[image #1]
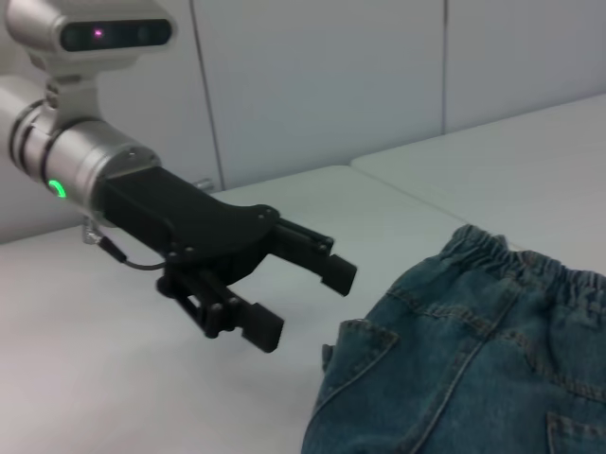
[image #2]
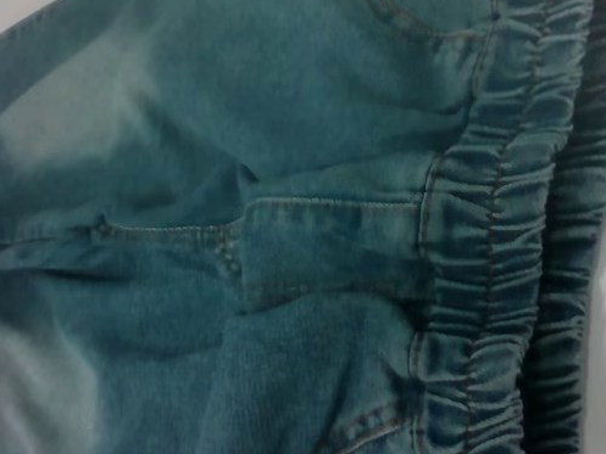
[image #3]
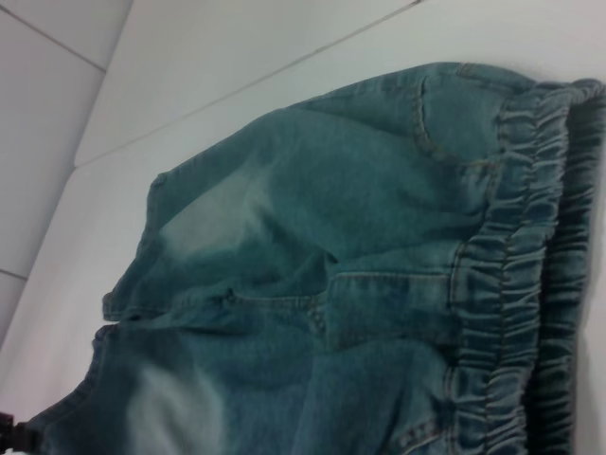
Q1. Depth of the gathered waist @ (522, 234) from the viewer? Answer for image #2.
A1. ~26cm

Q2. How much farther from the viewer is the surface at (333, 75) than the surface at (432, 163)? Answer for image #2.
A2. ~5cm

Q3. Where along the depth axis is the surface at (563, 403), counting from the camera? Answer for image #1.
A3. ~37cm

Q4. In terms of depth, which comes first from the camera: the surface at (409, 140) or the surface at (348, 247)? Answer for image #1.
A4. the surface at (348, 247)

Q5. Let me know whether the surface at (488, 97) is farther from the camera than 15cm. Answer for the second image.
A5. yes

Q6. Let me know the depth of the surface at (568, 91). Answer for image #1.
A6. ~106cm

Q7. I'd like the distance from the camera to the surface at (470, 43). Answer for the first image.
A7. ~94cm

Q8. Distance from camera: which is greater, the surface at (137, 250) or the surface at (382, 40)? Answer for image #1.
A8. the surface at (382, 40)

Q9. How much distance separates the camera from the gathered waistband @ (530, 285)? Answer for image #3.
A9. ~28cm

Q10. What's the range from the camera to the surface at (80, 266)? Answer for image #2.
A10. ~42cm

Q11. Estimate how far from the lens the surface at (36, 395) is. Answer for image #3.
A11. ~71cm

